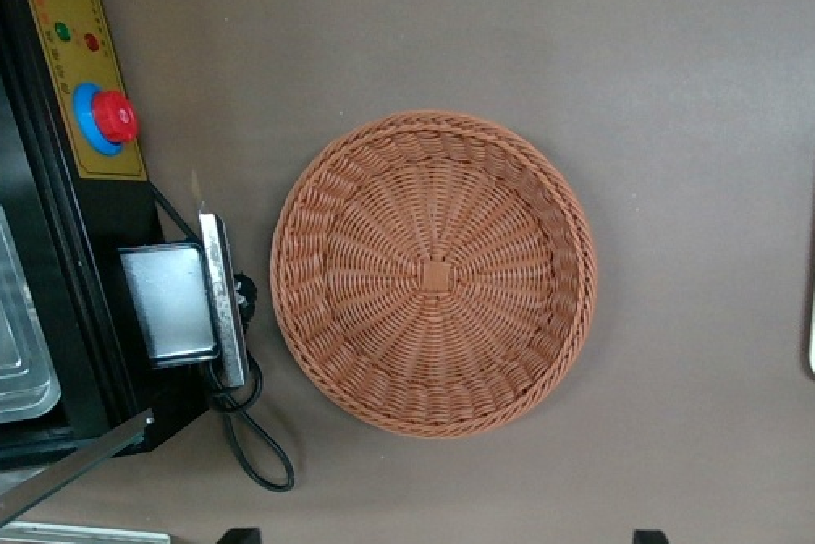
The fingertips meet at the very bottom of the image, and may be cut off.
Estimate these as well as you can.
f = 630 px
how do i move the hand so it points straight at the basket @ (432, 271), left/right and up/down
Use centimeters. No need to be exact.
=> Left 5 cm, up 4 cm.
How far must the end effector move forward until its tips are level with the basket @ (432, 271), in centimeters? No need to be exact.
=> 44 cm.
